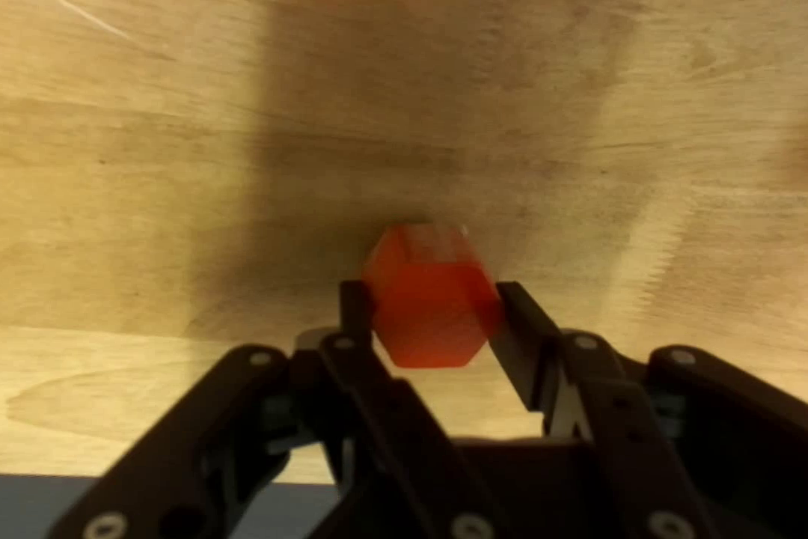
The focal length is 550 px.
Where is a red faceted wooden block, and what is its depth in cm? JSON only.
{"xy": [438, 311], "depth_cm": 14.8}
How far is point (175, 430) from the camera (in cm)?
9.5
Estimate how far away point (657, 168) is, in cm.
17.4
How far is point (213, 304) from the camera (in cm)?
18.5
